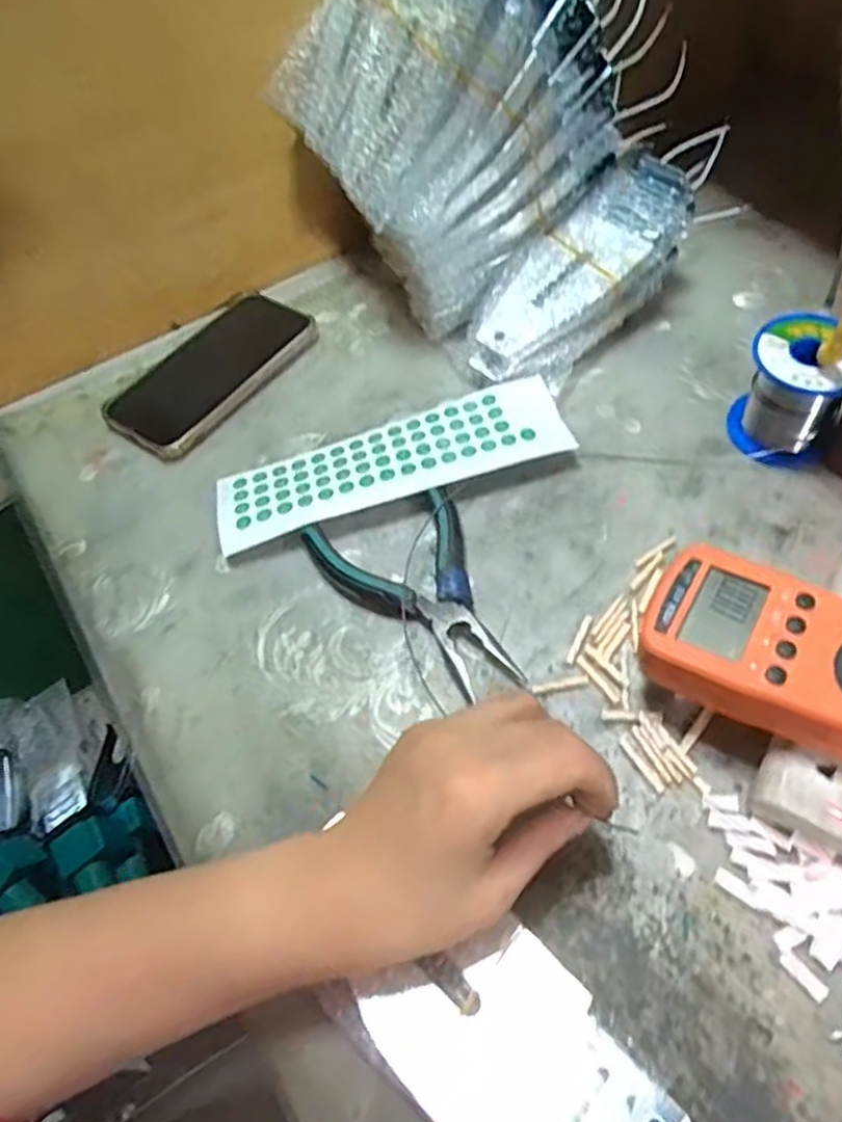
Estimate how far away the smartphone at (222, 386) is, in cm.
49.2
